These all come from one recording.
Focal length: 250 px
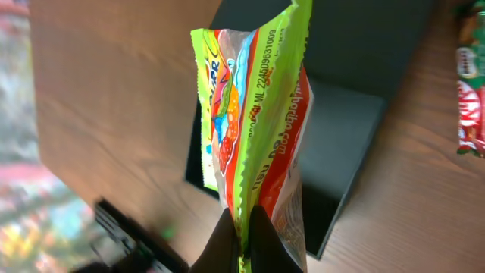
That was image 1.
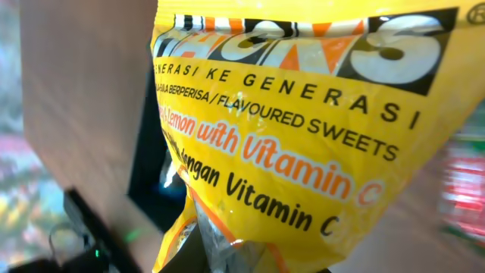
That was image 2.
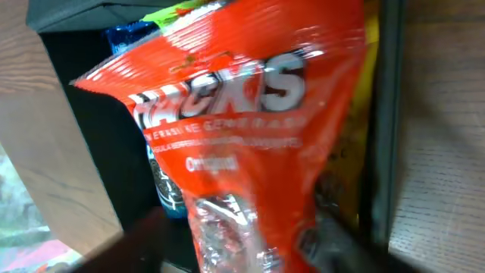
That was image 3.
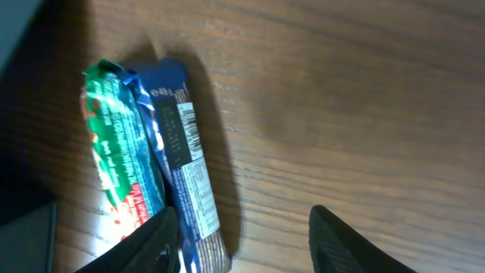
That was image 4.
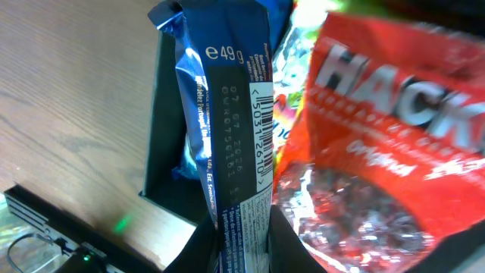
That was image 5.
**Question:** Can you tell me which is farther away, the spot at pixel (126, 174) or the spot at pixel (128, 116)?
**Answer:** The spot at pixel (126, 174)

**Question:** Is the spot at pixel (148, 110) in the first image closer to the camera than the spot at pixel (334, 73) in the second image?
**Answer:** No

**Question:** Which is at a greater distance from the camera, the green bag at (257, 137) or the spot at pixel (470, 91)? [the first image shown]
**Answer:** The spot at pixel (470, 91)

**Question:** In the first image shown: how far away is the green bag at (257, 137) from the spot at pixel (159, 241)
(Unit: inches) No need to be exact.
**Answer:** Around 21 inches

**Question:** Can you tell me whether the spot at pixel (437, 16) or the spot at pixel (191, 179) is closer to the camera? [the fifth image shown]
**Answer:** The spot at pixel (437, 16)

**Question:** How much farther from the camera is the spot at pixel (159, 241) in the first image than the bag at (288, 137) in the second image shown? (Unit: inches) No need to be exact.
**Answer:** 19 inches

